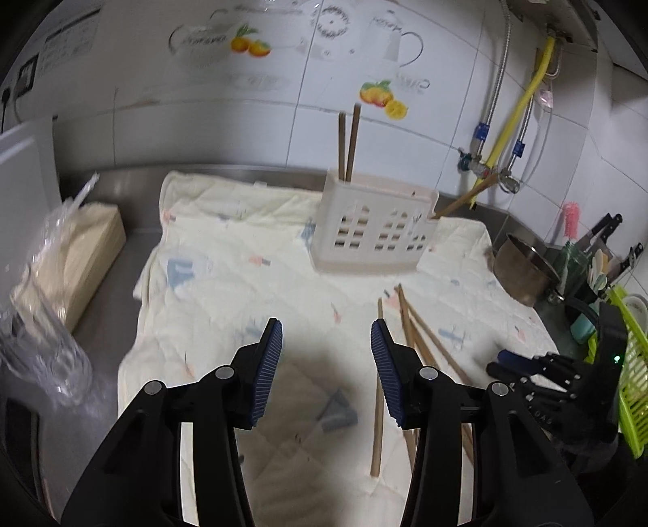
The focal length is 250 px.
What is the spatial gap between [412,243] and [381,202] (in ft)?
0.34

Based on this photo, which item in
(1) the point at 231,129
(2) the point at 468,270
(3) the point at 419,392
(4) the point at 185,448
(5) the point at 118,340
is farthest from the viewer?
(2) the point at 468,270

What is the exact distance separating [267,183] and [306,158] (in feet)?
0.27

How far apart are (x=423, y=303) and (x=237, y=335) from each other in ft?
0.90

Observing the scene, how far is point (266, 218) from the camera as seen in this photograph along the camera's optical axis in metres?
0.41

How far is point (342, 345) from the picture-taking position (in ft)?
0.91

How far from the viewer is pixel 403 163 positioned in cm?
45.6

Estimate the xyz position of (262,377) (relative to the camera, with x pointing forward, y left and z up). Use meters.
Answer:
(0.083, 0.023, -0.043)

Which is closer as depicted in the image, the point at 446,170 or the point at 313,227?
the point at 313,227

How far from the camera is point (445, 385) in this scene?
0.07 metres

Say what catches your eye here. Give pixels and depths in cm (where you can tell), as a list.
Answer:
- quilted cloth [243, 284]: 31.7 cm
- green rack [632, 365]
- beige slotted utensil holder [375, 233]: 34.7 cm
- glass mug [37, 357]
- wrapped box [73, 260]
- steel pot [527, 272]: 39.2 cm

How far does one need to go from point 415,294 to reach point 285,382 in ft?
0.82

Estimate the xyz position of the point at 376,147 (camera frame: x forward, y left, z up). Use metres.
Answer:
(0.423, -0.093, 0.213)

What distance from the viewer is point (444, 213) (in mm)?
363

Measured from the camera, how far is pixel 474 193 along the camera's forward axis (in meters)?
0.32

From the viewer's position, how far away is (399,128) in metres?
0.41

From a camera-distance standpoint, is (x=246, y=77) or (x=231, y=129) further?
(x=231, y=129)

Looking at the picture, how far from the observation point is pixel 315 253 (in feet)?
1.24
